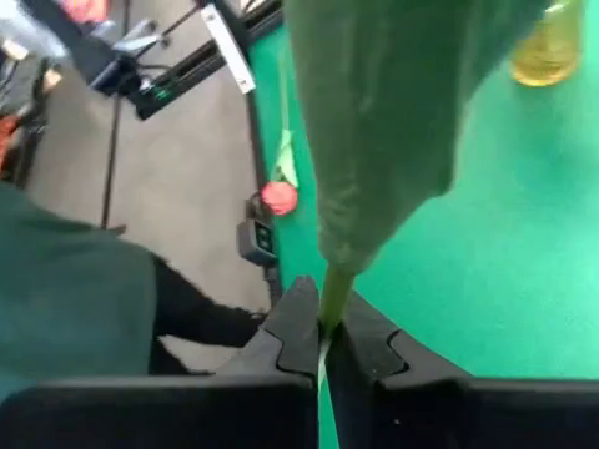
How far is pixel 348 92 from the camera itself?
0.062m

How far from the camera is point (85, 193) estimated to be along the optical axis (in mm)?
2693

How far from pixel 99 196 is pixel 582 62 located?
2.702 metres

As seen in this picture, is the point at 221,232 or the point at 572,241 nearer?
the point at 572,241

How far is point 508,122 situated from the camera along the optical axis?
0.433 m

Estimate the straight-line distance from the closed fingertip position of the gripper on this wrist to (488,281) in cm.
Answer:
32.1

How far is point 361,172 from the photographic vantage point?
6.9 cm

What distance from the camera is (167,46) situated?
2.878m

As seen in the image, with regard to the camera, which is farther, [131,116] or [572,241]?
[131,116]

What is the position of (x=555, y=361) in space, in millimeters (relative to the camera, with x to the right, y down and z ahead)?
(206, 110, 331)

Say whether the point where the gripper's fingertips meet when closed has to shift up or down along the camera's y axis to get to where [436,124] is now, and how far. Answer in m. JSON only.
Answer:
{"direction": "up", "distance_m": 0.035}

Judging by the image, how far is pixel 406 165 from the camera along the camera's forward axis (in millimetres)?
68

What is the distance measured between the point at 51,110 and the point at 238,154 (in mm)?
2784

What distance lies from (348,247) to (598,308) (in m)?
0.348

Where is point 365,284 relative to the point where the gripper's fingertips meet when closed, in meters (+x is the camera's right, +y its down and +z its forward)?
(0.065, 0.046, 0.333)

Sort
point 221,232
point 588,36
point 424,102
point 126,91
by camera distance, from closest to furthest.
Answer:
point 424,102 → point 588,36 → point 126,91 → point 221,232

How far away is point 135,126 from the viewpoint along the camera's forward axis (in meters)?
2.711

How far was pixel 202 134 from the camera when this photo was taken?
2.254 metres

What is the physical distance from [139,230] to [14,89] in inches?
101.15

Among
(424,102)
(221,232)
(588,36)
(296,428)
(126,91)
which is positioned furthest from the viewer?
(221,232)

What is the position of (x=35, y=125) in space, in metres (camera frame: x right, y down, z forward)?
(-2.421, -0.911, 3.579)

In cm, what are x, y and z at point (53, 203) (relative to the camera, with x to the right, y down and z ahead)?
(-182.4, -15.3, 289.4)

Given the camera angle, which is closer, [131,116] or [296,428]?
[296,428]

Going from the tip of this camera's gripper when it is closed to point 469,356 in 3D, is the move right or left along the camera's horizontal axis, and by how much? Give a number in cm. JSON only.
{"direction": "right", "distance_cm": 14.6}

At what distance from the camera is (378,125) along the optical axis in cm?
6.4

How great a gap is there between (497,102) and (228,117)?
189.1 cm
